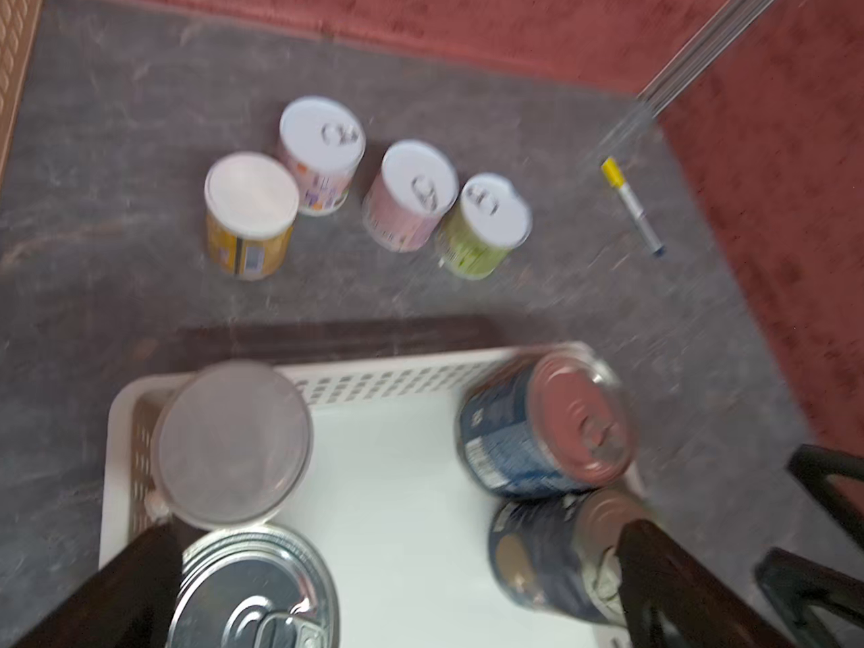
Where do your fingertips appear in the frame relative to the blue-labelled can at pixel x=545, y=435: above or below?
Below.
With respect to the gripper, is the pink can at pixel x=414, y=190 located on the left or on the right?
Right.
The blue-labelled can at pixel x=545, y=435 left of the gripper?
No.
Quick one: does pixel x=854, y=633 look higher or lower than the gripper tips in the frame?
Lower.
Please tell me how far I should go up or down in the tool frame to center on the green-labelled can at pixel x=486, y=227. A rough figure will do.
0.06 m down.
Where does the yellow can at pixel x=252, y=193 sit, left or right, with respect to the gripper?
Left.
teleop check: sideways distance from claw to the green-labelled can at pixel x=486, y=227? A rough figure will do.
0.08 m to the right.
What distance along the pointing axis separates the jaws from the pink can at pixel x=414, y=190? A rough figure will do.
0.34 m.
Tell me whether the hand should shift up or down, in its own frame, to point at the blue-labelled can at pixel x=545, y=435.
Down.
